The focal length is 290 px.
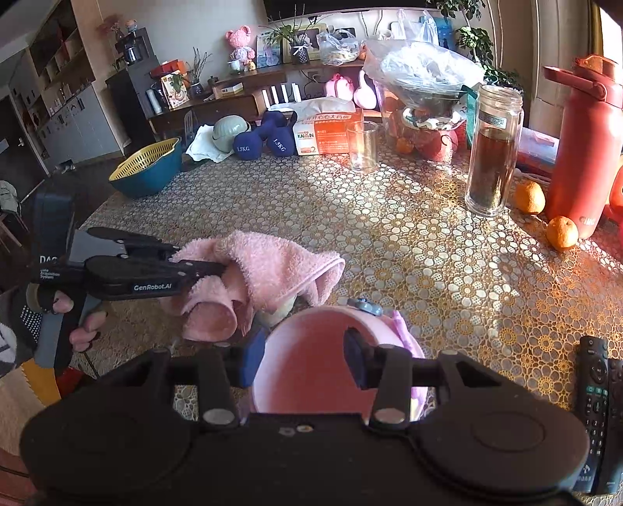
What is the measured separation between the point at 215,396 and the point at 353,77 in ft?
6.201

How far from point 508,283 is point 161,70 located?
9.340 ft

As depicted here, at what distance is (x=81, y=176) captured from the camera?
9.251 ft

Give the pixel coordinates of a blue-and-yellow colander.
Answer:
(148, 167)

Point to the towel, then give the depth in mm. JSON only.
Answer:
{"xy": [269, 268], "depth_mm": 256}

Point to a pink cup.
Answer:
(322, 350)

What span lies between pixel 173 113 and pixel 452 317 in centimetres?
256.0

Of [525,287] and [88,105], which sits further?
[88,105]

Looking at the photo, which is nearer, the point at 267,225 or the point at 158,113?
the point at 267,225

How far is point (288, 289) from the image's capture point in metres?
0.249

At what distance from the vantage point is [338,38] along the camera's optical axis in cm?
134.0

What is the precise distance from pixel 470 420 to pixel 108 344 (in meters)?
0.419

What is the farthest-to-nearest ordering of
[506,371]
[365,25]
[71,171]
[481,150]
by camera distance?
[71,171] → [365,25] → [481,150] → [506,371]

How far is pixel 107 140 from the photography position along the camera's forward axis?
2547mm

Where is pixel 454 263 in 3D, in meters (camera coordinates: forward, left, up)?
(0.312, -0.176, 0.002)

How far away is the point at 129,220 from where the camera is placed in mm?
535

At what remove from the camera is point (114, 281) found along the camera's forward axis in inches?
7.11

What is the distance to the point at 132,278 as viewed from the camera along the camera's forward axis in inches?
7.49

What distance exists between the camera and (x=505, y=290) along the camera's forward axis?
27.1 cm

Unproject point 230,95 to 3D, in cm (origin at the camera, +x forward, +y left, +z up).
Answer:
(178.2, 53.8, 122.1)
